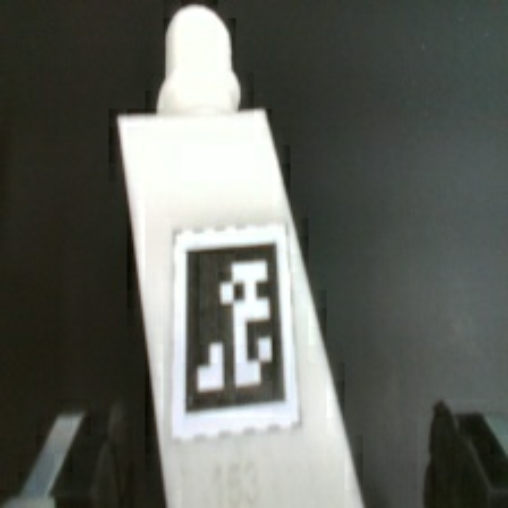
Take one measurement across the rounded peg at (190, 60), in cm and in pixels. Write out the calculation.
Real span ≈ 1.9 cm
Edge pixels: (166, 60), (230, 60)
Apparent span = 230 - 166 = 64 px
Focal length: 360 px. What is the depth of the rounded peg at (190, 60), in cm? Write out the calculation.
Distance = focal length * real span / apparent span = 360 * 1.9 / 64 = 10.7 cm
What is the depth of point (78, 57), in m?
0.14
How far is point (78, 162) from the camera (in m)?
0.12
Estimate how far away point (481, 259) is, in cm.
12.3
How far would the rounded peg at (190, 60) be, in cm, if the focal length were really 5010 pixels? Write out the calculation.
Distance = focal length * real span / apparent span = 5010 * 1.9 / 64 = 148.7 cm
